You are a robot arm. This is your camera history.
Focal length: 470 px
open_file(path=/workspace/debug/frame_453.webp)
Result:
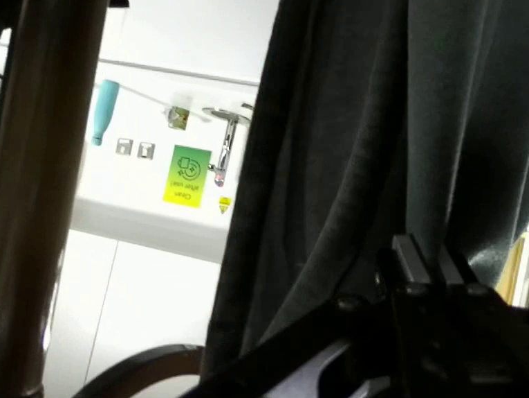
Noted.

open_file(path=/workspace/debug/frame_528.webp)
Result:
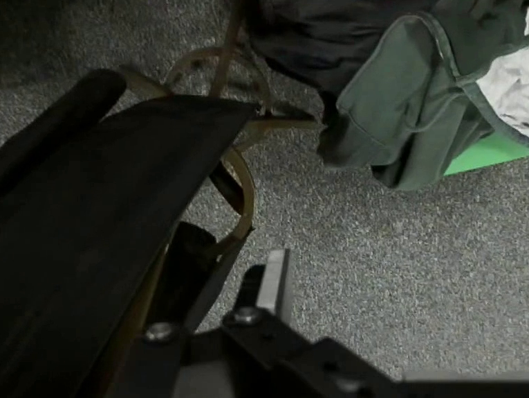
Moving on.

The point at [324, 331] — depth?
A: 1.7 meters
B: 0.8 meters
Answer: A: 1.7 meters
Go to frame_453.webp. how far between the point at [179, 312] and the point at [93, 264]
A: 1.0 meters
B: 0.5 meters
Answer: B: 0.5 meters
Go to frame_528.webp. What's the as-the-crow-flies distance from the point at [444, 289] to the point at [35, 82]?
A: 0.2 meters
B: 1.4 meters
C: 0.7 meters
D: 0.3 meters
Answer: B: 1.4 meters
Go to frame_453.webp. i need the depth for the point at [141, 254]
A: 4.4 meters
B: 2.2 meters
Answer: B: 2.2 meters
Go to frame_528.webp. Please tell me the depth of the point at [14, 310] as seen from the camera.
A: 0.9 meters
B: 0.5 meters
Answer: B: 0.5 meters
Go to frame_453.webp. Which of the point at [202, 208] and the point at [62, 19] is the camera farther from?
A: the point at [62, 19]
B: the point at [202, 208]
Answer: B: the point at [202, 208]
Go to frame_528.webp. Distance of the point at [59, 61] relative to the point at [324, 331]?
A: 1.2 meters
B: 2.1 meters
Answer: A: 1.2 meters
